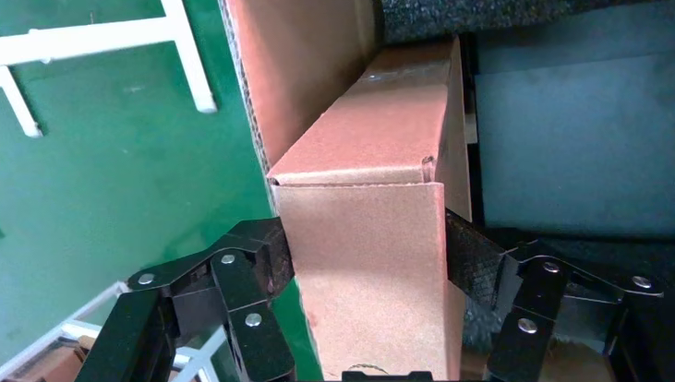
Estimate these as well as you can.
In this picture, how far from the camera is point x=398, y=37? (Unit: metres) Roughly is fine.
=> 0.28 metres or so.
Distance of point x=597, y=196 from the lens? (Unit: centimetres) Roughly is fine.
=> Looks like 37 centimetres.
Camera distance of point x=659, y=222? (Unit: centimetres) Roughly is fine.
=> Its depth is about 36 centimetres.
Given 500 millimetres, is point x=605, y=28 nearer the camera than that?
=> yep
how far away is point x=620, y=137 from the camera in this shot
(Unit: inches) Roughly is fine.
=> Its depth is about 13 inches.
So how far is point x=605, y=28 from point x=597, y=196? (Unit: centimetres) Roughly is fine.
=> Straight line: 15 centimetres.
